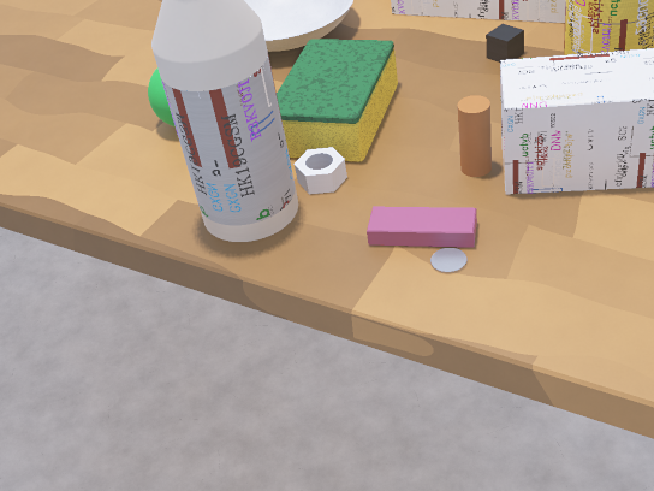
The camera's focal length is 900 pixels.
- Guess how far the bowl at (x=297, y=5) is from the lens.
[a] 154.0 centimeters
[b] 49.8 centimeters
[c] 87.6 centimeters
- [c] 87.6 centimeters
- Depth order question: does the cube at (x=505, y=43) come after the box at (x=602, y=120) going away from the camera?
[a] No
[b] Yes
- [b] Yes
- is the point at (x=179, y=159) more distant from the lens than the coin at (x=449, y=260)
[a] No
[b] Yes
- [b] Yes
- Please tell me the depth of the point at (x=309, y=131) as seen from the camera.
[a] 34.2 centimeters
[b] 131.0 centimeters
[c] 256.3 centimeters
[d] 66.9 centimeters
- [d] 66.9 centimeters
- Compare the point at (x=589, y=31) with the point at (x=601, y=99): which one is closer to the camera?
[a] the point at (x=601, y=99)
[b] the point at (x=589, y=31)
- [a] the point at (x=601, y=99)
- closer one? the point at (x=253, y=424) / the point at (x=580, y=39)
[a] the point at (x=253, y=424)
[b] the point at (x=580, y=39)
- [b] the point at (x=580, y=39)
- Depth to the point at (x=398, y=274), please.
[a] 28.0 centimeters
[b] 57.8 centimeters
[c] 13.6 centimeters
[d] 6.6 centimeters
- [b] 57.8 centimeters
